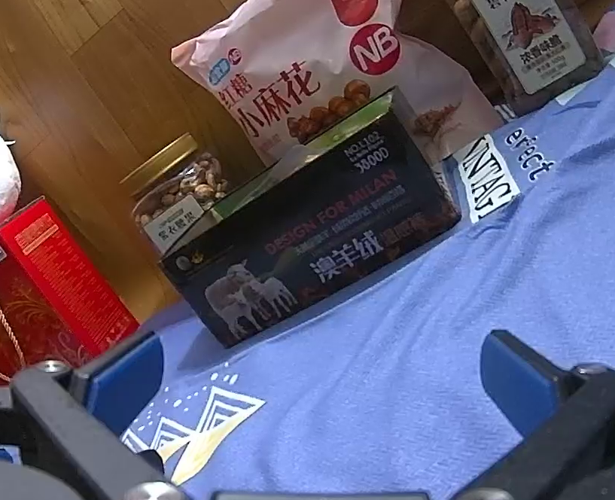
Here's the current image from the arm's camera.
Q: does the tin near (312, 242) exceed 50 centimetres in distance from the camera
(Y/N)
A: N
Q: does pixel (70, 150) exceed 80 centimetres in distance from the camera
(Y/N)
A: N
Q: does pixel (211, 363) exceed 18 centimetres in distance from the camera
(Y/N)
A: Y
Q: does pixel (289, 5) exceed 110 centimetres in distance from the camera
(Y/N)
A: N
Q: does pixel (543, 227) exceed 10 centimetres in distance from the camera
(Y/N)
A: Y
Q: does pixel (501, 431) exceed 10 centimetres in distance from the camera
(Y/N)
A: Y
